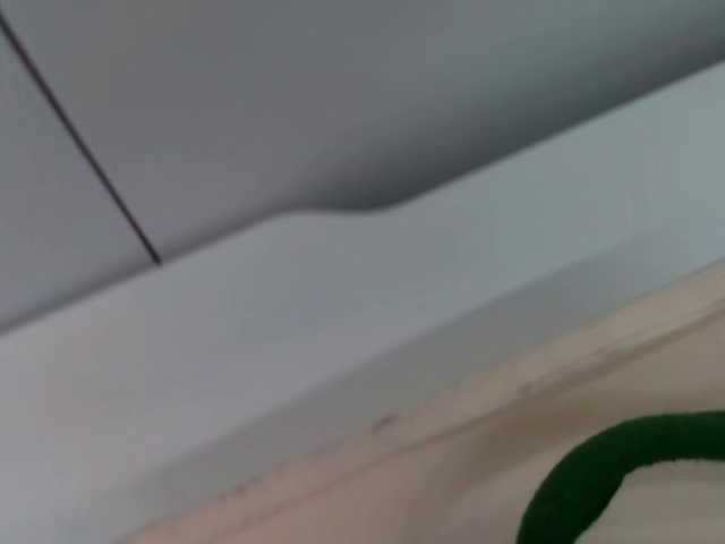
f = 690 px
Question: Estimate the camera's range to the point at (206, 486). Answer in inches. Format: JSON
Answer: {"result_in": 11.0}

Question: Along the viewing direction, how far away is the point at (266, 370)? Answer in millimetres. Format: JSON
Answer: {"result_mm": 304}

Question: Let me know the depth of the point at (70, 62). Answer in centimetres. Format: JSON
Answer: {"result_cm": 26.0}

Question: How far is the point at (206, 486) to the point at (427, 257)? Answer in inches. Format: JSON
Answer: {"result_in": 5.5}

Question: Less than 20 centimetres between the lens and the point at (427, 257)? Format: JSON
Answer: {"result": false}

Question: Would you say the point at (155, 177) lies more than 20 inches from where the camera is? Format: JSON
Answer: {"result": false}

